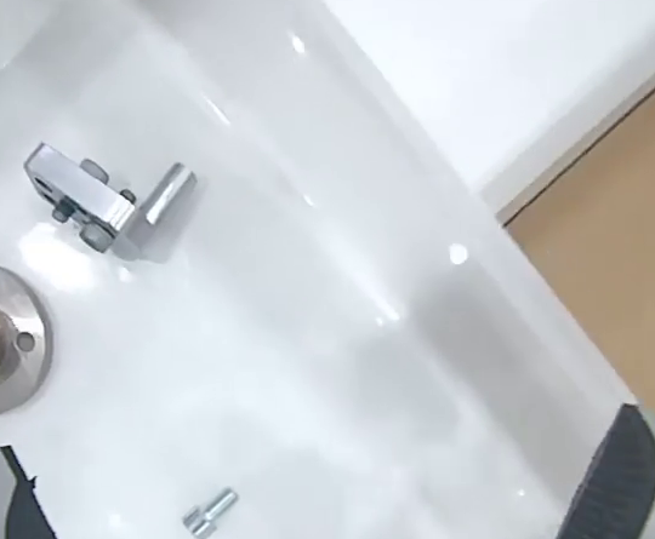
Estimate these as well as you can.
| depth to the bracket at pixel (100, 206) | 20 cm |
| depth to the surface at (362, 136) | 23 cm |
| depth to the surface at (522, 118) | 23 cm |
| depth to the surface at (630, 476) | 9 cm |
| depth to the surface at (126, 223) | 20 cm |
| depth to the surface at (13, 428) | 22 cm |
